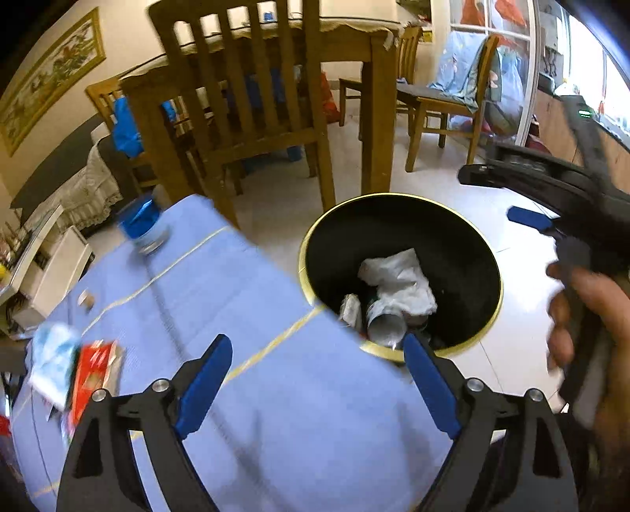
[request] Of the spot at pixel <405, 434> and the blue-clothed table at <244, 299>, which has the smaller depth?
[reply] The spot at pixel <405, 434> is nearer.
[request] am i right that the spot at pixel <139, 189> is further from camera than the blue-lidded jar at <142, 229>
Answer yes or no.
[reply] yes
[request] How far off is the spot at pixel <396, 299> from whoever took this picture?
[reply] It's 37.1 cm away.
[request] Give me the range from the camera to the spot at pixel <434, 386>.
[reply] About 7.5 cm.
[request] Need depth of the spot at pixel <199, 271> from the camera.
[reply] 22.8 cm from the camera.
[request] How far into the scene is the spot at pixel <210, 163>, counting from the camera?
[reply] Somewhere near 61.4 cm.
